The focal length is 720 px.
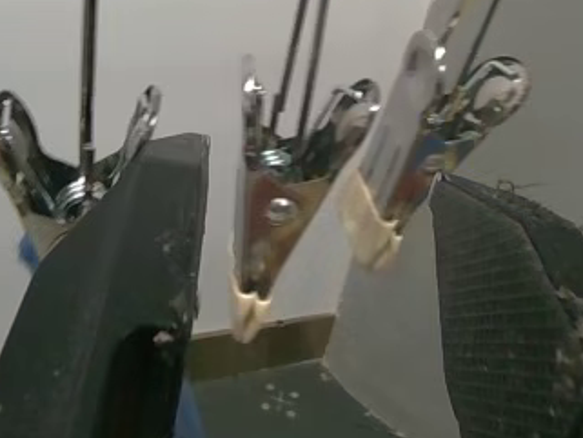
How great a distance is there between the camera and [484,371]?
3.22 inches

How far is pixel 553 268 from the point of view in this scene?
0.077m

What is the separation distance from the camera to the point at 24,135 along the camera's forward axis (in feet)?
0.456

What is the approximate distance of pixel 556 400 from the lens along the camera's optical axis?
7.0 centimetres

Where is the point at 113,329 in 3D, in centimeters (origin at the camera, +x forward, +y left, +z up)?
(6.3, 1.6, -1.0)

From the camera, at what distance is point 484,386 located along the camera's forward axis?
8.1 cm

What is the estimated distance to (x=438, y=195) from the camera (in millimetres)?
102

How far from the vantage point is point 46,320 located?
0.215 ft

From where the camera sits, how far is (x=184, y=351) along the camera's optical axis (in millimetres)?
67

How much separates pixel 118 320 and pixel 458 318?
0.143ft

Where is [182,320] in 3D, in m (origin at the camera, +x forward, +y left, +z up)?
(0.067, 0.010, -0.009)

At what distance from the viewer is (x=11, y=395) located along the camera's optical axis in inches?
2.34

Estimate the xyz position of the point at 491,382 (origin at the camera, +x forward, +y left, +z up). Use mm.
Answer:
(80, -22, -18)
